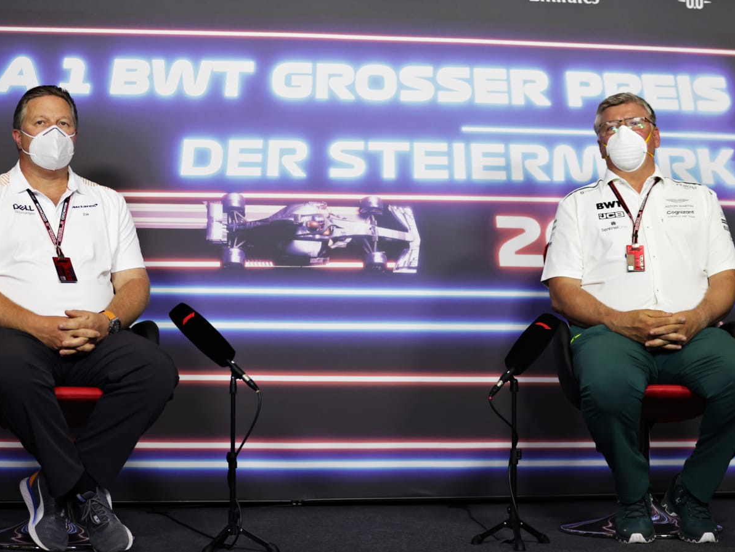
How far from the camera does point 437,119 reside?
3.70m

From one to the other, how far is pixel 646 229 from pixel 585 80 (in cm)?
102

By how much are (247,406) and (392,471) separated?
0.69m

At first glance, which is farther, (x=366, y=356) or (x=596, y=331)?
(x=366, y=356)

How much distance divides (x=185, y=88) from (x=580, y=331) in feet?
6.55

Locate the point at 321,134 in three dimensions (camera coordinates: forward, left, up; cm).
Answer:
(365, 21, 63)

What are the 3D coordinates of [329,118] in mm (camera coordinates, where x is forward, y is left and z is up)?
(3656, 169, 708)

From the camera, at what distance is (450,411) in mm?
3601

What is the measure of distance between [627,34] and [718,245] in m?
1.27

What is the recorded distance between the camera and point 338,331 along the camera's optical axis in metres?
3.59

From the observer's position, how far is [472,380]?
3.62 metres

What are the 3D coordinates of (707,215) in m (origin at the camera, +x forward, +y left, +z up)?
(3.12, -1.30, 0.23)

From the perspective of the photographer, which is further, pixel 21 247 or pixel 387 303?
pixel 387 303

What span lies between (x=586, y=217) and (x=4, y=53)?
2.59 m

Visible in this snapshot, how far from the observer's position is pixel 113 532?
2.61 meters

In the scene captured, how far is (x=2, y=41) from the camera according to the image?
141 inches

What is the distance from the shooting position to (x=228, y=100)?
3.62 metres

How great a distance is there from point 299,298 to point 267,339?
226 mm

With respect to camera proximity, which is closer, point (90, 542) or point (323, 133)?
point (90, 542)

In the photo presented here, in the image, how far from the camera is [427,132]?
3.69 m

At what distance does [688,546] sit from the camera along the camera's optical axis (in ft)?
8.84
